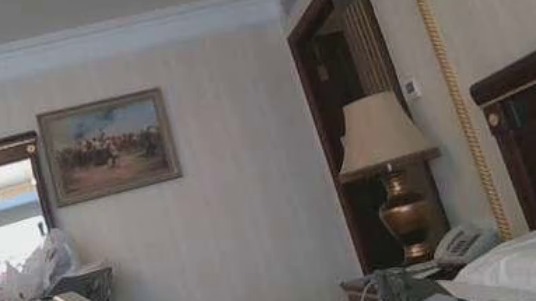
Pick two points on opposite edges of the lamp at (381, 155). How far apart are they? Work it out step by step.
Physical size ~ 58.5 cm
Edge pixels: (344, 107), (430, 217)
Apparent size = sqrt((430 - 344)**2 + (217 - 107)**2) = 140 px
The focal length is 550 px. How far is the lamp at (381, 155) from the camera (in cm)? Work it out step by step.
Depth = focal length * physical size / apparent size = 550 * 58.5 / 140 = 229.8 cm
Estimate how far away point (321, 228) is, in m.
3.573
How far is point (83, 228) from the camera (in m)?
3.390
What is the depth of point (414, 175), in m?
2.463
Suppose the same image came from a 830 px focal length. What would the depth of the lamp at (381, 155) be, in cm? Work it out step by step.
Depth = focal length * physical size / apparent size = 830 * 58.5 / 140 = 346.8 cm
